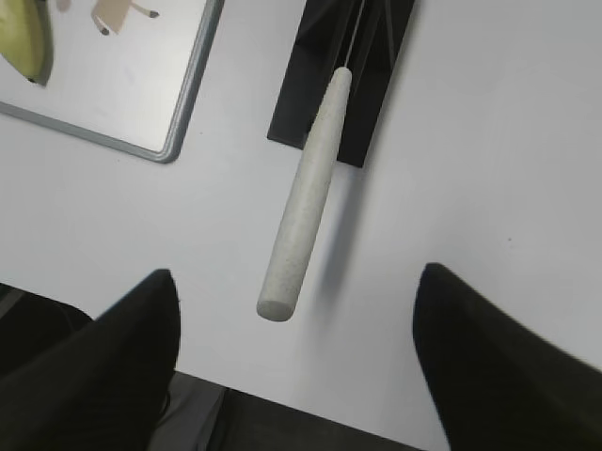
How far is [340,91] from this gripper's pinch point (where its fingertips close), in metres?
0.130

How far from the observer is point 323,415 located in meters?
0.371

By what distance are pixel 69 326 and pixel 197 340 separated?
0.100 meters

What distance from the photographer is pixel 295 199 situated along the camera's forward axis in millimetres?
217

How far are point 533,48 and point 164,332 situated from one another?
0.354 metres

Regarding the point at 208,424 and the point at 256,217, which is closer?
the point at 256,217

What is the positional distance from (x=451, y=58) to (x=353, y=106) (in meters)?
0.083

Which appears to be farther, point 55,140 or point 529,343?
point 55,140

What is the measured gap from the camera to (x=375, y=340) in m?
0.368

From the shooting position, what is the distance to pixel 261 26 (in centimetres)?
35.2

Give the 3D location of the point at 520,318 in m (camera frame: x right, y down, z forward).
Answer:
(0.172, 0.087, 0.368)

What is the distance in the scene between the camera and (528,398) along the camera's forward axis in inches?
2.68

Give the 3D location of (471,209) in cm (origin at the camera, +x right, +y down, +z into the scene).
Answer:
(13.2, 0.1, 36.2)

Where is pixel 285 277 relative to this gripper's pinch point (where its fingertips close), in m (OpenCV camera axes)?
(-0.007, 0.007, 0.095)

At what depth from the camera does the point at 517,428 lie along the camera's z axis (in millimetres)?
71

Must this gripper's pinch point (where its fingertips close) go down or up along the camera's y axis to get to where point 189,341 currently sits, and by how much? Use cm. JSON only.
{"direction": "down", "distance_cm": 8.0}

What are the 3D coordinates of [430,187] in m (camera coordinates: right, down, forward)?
(0.100, -0.016, 0.361)

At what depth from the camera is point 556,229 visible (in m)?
0.363

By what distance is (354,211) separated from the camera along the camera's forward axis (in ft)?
1.187

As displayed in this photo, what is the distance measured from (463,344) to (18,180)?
0.368 m

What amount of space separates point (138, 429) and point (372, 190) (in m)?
0.286

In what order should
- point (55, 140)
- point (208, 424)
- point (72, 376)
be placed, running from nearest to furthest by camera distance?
1. point (72, 376)
2. point (55, 140)
3. point (208, 424)

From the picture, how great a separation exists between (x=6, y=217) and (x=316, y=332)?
10.12 inches

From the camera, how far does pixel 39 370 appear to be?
0.075 m

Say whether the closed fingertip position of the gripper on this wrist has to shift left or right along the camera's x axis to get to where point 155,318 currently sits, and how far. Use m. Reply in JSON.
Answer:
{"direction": "left", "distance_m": 0.031}

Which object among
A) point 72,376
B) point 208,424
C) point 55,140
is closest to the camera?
point 72,376

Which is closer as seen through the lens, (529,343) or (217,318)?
(529,343)
